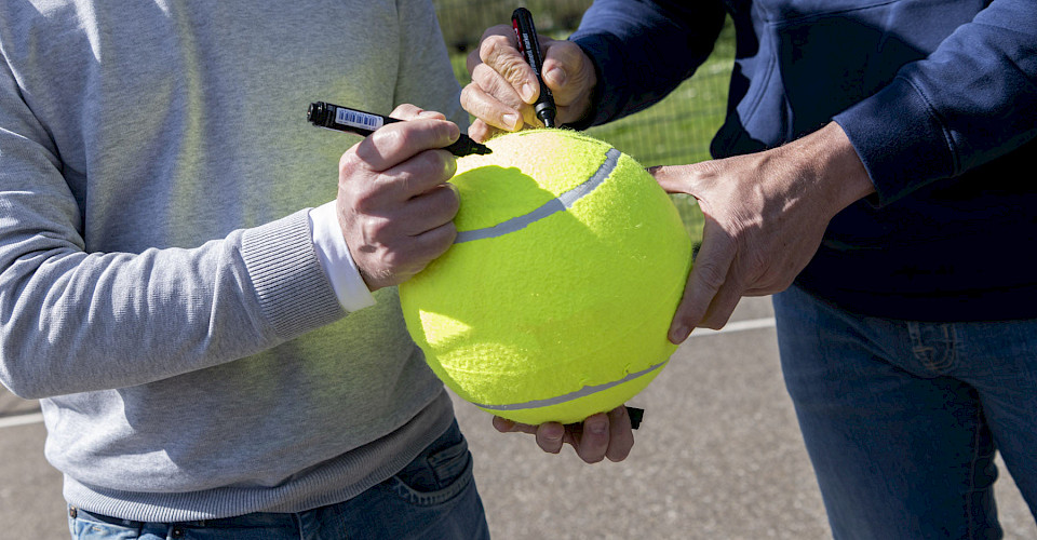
<question>The giant tennis ball at (x=551, y=279): how wide in mm? Roughly is fine.</question>
<answer>approx. 221 mm</answer>
<question>How far back from the lens is the black marker at (x=373, y=123) in mm? Roughly is fine.</question>
<answer>approx. 933 mm</answer>
<question>How far into the scene is the giant tennis ball at (x=551, y=279), counting from the camera in mm? Roughly is fine.</question>
<answer>approx. 923 mm</answer>
<question>how long is the black marker at (x=373, y=123)
Answer in mm. Roughly is fine.</question>
<answer>approx. 138 mm</answer>
